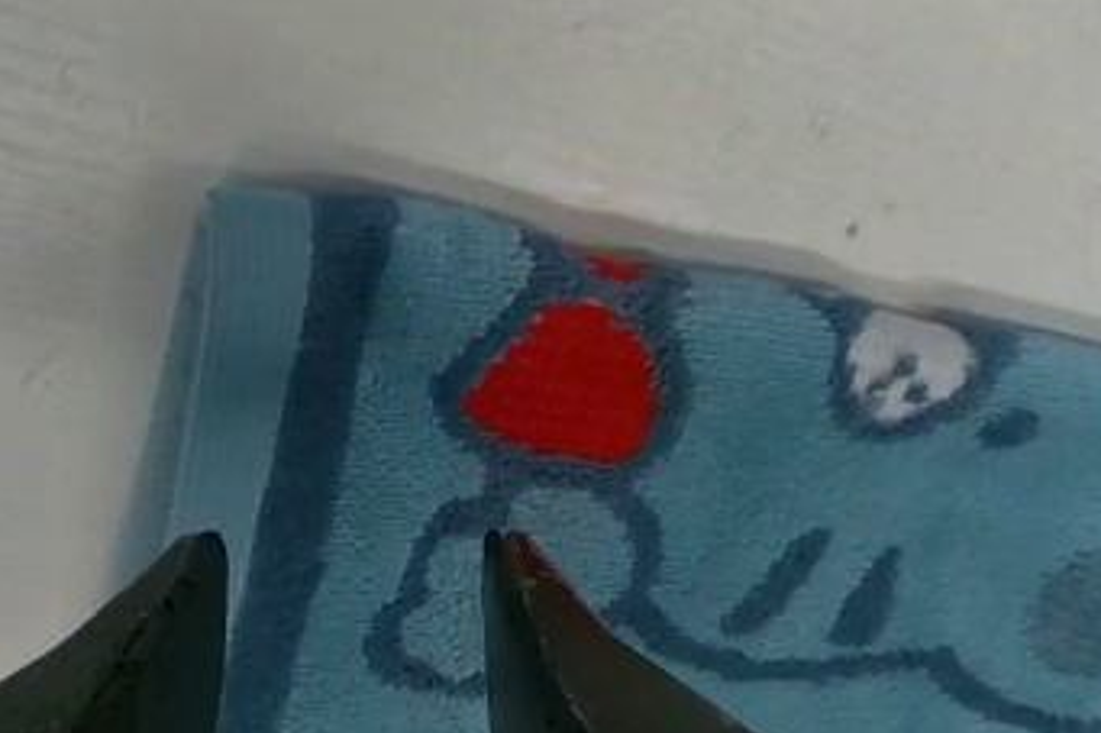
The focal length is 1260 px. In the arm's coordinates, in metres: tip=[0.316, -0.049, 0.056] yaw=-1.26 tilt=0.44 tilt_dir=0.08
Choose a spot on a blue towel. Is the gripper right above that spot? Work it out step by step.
Blue towel: at (976, 560)
Where the gripper would land: (338, 405)
Offset right in the picture ≈ 0.109 m
Offset up in the picture ≈ -0.037 m
Picture right, in the arm's axes = (cos(yaw), sin(yaw)) = (cos(-1.26), sin(-1.26)) = (0.306, -0.952)
Picture up, in the arm's axes = (-sin(yaw), cos(yaw)) = (0.952, 0.306)
Move = offset right × picture right + offset up × picture up = 0.109 × (0.306, -0.952) + (-0.037) × (0.952, 0.306) = (-0.002, -0.115) m
New position = tip + move = (0.316, -0.049) + (-0.002, -0.115) = (0.314, -0.164) m
Distance to move = √((-0.002)² + (-0.115)²) = 0.115 m
Lined up (within 0.02 m)? 0.115 ≥ 0.02, so no
